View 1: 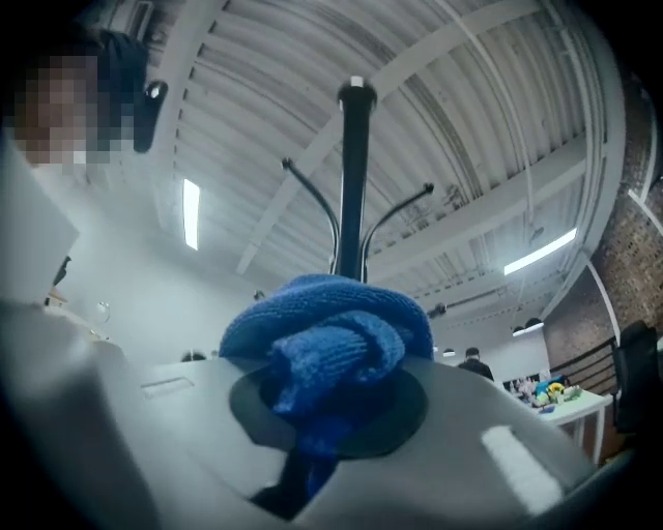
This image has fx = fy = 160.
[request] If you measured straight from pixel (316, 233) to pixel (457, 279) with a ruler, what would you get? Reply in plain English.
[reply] Around 9 feet.
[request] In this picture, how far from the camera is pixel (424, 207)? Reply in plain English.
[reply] 5 feet or so.
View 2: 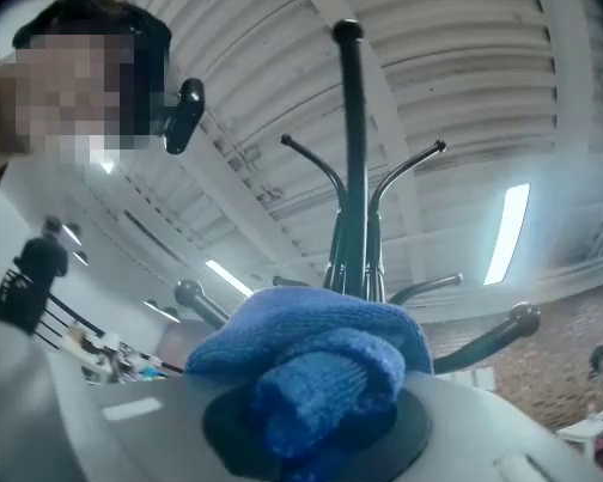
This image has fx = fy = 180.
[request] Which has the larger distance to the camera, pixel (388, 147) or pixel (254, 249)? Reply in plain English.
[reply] Pixel (254, 249), I'd say.
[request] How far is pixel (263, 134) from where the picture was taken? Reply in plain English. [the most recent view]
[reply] Pixel (263, 134) sits about 5 feet away.
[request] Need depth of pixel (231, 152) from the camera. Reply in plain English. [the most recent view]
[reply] Depth: 6 feet.
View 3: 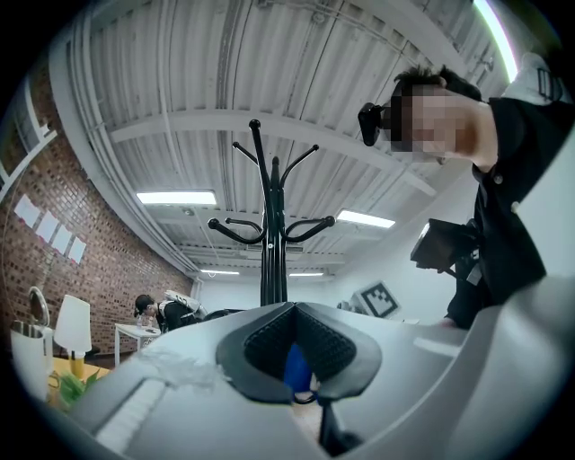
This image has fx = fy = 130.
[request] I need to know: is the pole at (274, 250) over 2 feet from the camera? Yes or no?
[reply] no
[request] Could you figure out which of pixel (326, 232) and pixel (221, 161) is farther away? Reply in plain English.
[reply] Pixel (326, 232) is further away.
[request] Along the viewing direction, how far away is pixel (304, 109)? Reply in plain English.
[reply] 4 feet.
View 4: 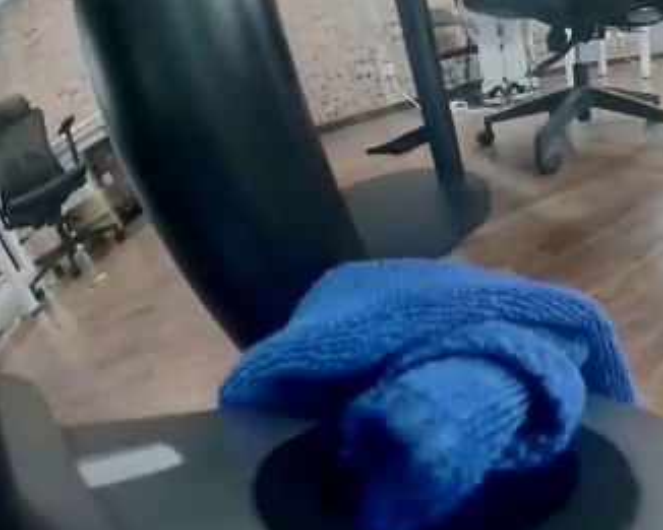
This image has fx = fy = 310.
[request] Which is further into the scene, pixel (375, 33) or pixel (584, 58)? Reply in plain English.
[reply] Pixel (375, 33) is further away.
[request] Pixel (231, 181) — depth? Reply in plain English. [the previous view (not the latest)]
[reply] Its depth is about 6 feet.
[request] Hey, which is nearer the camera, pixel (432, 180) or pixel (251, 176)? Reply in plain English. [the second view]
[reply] Pixel (432, 180) is closer.
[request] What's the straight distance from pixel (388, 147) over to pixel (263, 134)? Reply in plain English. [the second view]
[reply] I'd say 4 feet.
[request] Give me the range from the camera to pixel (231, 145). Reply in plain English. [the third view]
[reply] Pixel (231, 145) sits about 5 feet away.
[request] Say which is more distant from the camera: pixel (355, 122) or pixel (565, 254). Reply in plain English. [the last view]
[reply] Pixel (355, 122) is further away.
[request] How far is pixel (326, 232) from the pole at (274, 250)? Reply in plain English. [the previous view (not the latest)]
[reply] Roughly 9 feet.
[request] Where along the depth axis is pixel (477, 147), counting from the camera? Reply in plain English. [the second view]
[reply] Looks like 3 feet.
